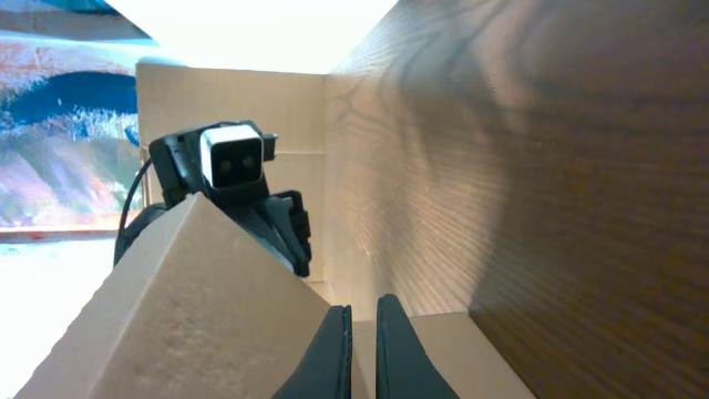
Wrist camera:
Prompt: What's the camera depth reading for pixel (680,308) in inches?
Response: 5.3 inches

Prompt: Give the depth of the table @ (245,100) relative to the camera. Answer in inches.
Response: 37.7 inches

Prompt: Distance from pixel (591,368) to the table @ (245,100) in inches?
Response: 37.2 inches

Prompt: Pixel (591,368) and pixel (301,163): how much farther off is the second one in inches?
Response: 33.6 inches

